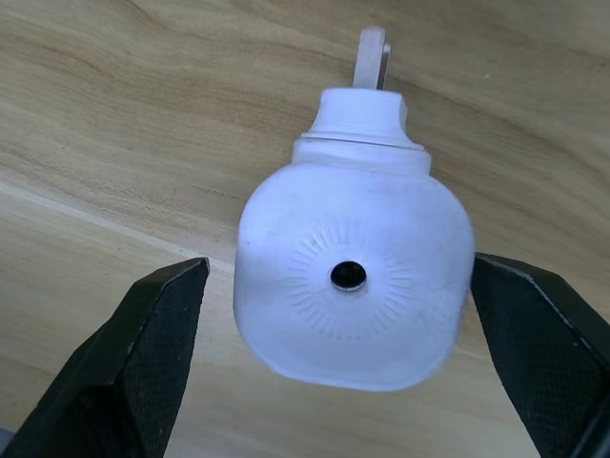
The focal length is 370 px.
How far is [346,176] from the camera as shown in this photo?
0.084 metres

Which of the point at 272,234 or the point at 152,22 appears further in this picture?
the point at 152,22

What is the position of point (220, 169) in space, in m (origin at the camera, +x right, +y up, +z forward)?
(-0.031, 0.021, 0.136)

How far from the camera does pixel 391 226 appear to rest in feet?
0.273

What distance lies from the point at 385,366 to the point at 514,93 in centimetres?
9.6

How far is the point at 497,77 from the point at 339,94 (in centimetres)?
6.2

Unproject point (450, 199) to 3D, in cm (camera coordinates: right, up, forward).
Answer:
(3.4, 0.7, 8.7)

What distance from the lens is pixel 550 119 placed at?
4.76 inches

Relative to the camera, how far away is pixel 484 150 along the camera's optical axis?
12.5cm

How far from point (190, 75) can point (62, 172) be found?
0.211 ft

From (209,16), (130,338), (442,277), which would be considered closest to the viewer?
(130,338)

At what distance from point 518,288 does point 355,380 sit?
4.2 centimetres

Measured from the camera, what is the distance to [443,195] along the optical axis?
0.086m

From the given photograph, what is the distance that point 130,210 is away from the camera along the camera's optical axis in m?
0.144

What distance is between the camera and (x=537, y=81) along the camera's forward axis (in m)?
0.118

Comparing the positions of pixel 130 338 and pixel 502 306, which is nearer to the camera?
pixel 130 338

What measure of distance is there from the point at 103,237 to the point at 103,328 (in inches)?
3.70

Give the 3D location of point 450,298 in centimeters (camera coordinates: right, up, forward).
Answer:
(3.4, -1.6, 8.6)

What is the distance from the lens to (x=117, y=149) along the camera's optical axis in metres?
0.139

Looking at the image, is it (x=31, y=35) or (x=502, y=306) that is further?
(x=31, y=35)

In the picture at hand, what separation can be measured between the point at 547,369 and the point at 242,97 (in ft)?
0.378

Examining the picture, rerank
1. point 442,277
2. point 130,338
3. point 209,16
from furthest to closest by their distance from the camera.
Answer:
point 209,16
point 442,277
point 130,338

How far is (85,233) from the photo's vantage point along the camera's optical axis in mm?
149
